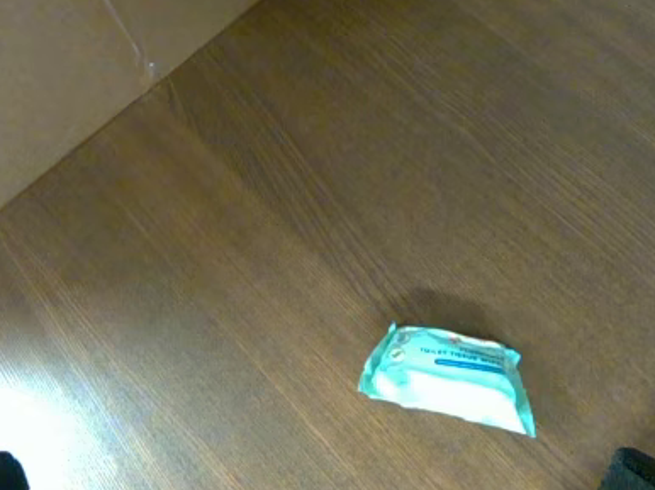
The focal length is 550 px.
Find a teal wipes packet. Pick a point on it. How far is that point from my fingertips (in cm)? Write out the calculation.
Where the fingertips would meet: at (328, 482), depth ≈ 9.5 cm
Teal wipes packet: at (443, 372), depth ≈ 38.8 cm
Ahead = object depth - fingertip depth = 38.8 - 9.5 = 29.3 cm
Right of the fingertips ≈ 7.8 cm
Down from the fingertips ≈ 2.6 cm
Straight-line distance = √(ahead² + right² + down²) = √(29.3² + 7.8² + 2.6²) = 30.4 cm
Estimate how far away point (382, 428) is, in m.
0.429
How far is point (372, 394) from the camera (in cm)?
39.3
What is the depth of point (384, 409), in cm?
43.3
